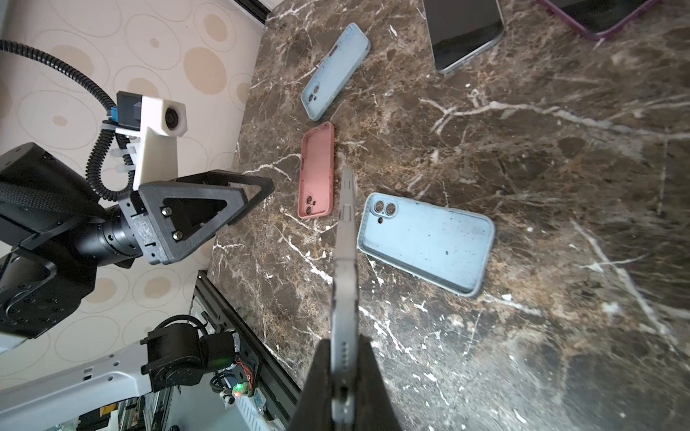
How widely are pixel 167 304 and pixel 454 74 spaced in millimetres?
830

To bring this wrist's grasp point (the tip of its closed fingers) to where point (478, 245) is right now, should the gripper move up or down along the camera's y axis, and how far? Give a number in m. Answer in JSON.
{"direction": "up", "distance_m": 0.022}

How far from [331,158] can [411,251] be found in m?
0.192

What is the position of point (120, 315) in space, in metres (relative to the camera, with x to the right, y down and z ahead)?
(-0.564, 0.238, 0.603)

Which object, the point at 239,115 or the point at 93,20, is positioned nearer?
the point at 93,20

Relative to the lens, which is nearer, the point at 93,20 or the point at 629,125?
the point at 629,125

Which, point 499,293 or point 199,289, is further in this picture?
point 199,289

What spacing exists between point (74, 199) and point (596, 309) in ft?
1.430

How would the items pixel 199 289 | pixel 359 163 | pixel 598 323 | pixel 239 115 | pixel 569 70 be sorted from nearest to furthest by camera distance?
pixel 598 323
pixel 569 70
pixel 359 163
pixel 199 289
pixel 239 115

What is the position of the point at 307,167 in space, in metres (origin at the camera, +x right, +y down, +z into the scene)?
(-0.068, -0.077, 0.431)

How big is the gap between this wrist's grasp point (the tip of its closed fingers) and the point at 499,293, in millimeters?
183

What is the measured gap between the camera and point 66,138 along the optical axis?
495 mm

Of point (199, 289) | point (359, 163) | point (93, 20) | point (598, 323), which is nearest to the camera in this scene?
point (598, 323)

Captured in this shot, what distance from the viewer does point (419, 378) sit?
24.8cm

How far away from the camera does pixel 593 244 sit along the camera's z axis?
179 mm

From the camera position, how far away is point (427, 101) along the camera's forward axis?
0.291 m

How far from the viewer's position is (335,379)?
0.070 m

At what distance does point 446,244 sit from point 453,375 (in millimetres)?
116

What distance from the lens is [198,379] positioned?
16.23 inches

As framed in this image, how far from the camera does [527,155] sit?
0.215 meters

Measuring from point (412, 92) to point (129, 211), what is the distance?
1.054ft

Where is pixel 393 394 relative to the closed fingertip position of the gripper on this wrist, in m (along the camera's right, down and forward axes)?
(0.054, 0.135, 0.169)

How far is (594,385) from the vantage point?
168 millimetres

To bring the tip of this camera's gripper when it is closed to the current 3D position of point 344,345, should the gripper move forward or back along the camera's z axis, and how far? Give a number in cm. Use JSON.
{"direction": "back", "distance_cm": 2.3}

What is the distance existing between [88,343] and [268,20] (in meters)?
0.882

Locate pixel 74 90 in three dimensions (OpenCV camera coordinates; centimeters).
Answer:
(-55.4, -23.7, 49.2)

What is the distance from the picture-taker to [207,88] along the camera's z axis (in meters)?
0.655
